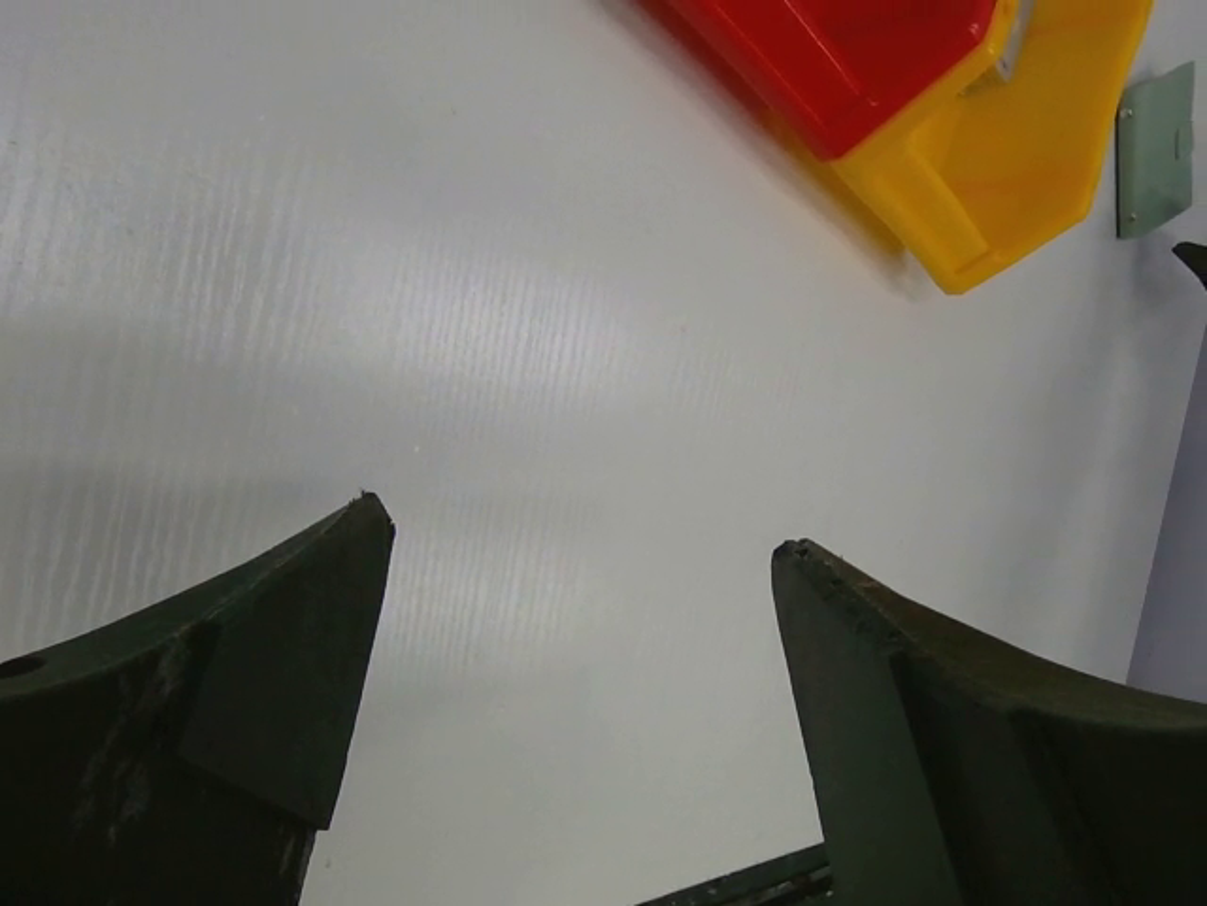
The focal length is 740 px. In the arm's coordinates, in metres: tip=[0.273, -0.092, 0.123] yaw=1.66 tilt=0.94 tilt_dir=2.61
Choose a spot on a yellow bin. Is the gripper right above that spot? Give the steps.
Yellow bin: pixel (983, 170)
Going straight down, the gripper lands at: (376, 480)
Error right in the picture ≈ 0.308 m
Error up in the picture ≈ 0.129 m
Picture right, in the arm's axes = (cos(yaw), sin(yaw)) = (cos(1.66), sin(1.66)) = (-0.089, 0.996)
Picture up, in the arm's axes = (-sin(yaw), cos(yaw)) = (-0.996, -0.089)
Move = error right × picture right + error up × picture up = 0.308 × (-0.089, 0.996) + 0.129 × (-0.996, -0.089) = (-0.156, 0.295) m
Goal = tip + move = (0.273, -0.092) + (-0.156, 0.295) = (0.117, 0.203) m
Length of the move = √((-0.156)² + 0.295²) = 0.334 m
Lined up (within 0.02 m)? 0.334 ≥ 0.02, so no
